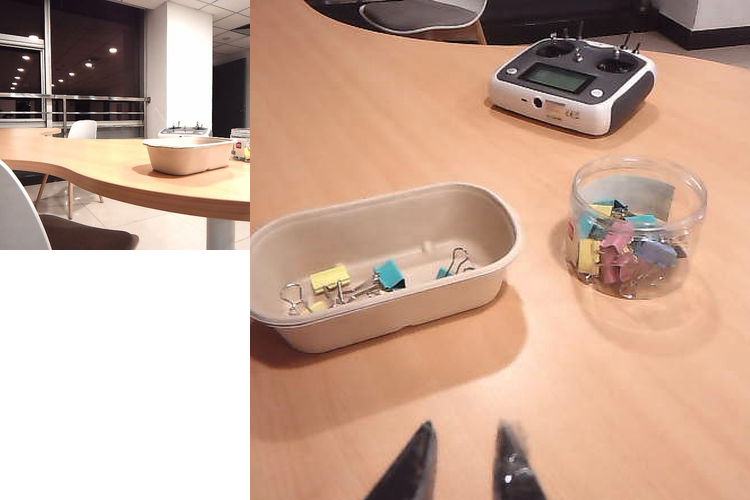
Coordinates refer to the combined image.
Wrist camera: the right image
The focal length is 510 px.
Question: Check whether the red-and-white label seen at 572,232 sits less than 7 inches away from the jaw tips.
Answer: No

